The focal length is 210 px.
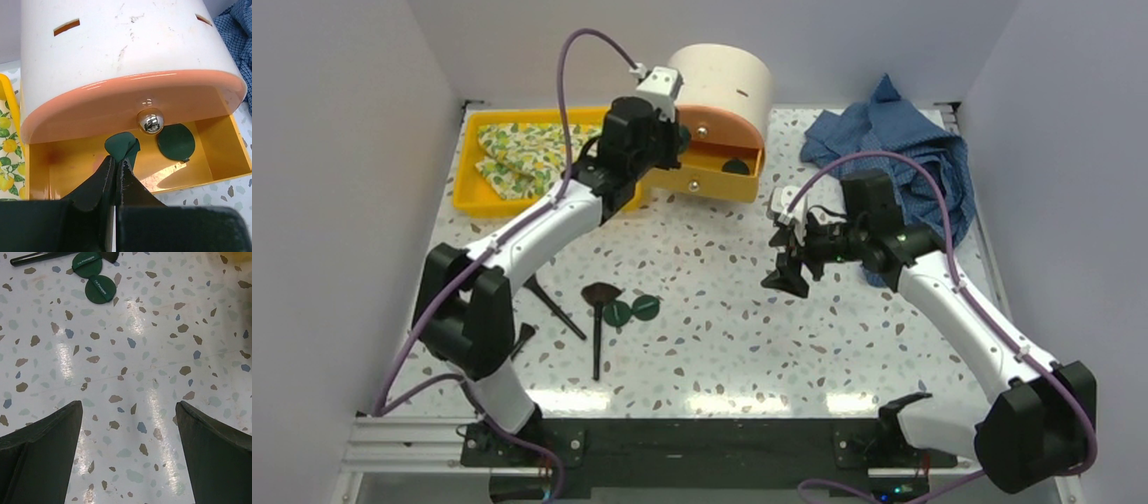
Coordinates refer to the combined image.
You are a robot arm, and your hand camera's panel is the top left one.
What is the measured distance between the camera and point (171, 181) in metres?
0.263

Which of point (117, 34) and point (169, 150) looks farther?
point (169, 150)

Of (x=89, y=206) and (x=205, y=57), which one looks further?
(x=205, y=57)

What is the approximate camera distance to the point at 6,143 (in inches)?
12.93

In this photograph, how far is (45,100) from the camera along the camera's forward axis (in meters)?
0.141

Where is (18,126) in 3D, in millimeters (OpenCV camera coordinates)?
(-160, 0, 303)

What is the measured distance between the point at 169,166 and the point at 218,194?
0.161m

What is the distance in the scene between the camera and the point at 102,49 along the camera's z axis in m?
0.138

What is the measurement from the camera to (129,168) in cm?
11.5

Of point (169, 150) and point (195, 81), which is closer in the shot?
point (195, 81)

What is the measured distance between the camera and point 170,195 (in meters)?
0.353

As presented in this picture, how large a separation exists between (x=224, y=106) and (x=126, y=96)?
0.357 ft

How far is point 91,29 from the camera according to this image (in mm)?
146

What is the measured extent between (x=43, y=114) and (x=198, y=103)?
124 mm

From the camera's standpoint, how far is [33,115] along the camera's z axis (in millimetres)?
148

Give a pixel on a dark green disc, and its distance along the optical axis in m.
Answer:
(121, 145), 0.138 m

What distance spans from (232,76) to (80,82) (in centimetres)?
11.3

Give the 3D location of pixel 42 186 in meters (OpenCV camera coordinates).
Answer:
(-0.087, 0.063, 0.213)

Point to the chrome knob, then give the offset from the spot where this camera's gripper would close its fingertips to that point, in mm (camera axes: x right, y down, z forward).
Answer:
(150, 121), offset (25, -30, 14)
